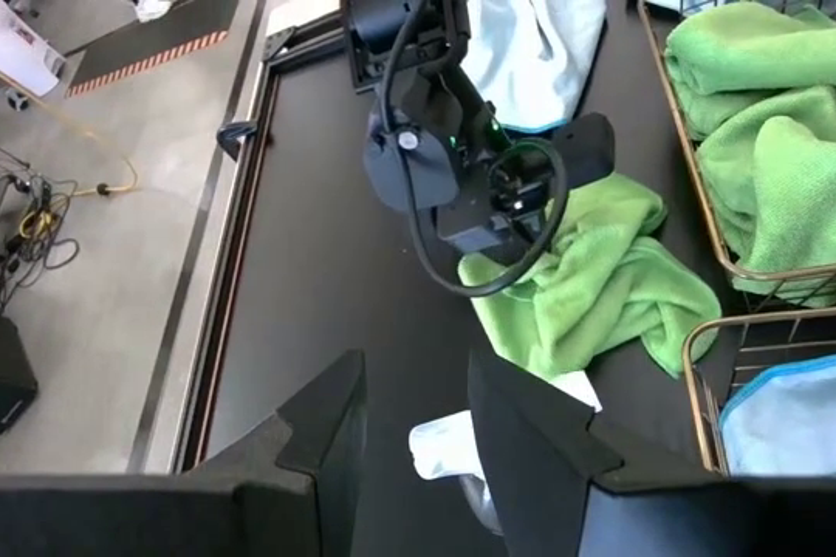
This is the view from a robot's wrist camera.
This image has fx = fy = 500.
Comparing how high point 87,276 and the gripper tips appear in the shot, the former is higher.
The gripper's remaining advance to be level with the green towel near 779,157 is 231mm.
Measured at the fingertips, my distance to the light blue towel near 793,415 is 313mm.
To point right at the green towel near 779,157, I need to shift 249mm right and 24mm up.
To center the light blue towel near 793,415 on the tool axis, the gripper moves 242mm right and 121mm down.
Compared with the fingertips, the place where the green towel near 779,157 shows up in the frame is higher.
